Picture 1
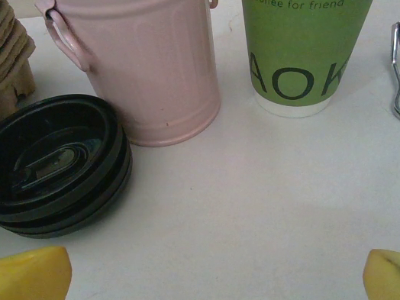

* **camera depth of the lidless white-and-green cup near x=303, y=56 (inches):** 7
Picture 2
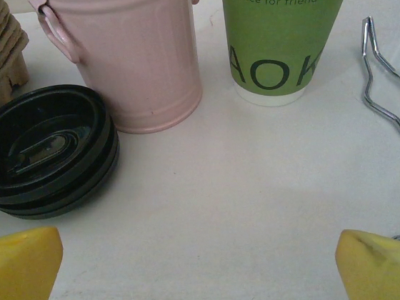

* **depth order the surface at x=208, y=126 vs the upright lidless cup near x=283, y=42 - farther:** surface at x=208, y=126
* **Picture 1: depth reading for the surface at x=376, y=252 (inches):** 3
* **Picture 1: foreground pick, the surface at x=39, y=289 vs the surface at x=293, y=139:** surface at x=39, y=289
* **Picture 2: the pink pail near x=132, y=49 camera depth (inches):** 6
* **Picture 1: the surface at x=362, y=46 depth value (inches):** 11
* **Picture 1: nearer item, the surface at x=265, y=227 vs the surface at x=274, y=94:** surface at x=265, y=227
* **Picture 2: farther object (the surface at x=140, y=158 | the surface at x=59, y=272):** surface at x=140, y=158
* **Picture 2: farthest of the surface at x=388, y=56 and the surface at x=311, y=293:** surface at x=388, y=56
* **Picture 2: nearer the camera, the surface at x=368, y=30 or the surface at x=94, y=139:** surface at x=94, y=139
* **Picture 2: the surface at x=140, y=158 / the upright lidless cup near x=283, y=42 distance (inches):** 5
